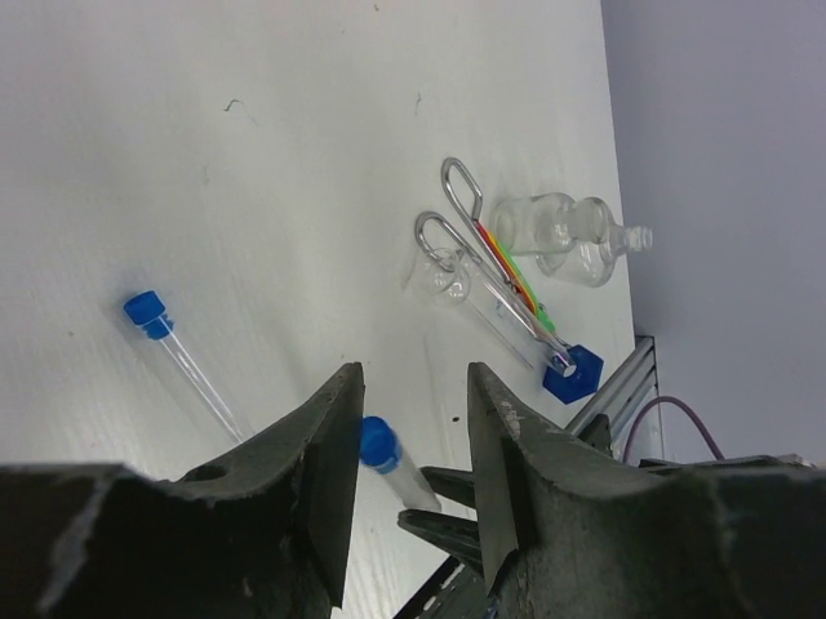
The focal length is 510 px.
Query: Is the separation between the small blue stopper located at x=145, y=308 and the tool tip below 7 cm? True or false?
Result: False.
